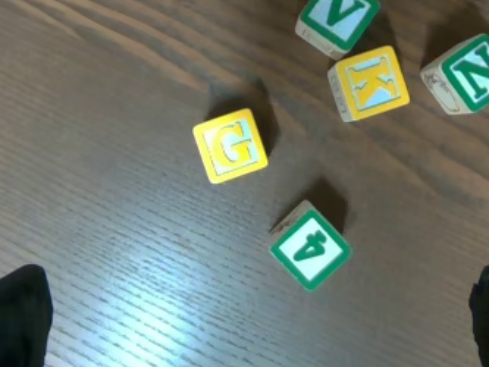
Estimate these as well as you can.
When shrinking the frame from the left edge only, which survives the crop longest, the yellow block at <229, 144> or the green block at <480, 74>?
The green block
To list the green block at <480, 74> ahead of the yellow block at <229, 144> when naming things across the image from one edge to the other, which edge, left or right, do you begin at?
Right
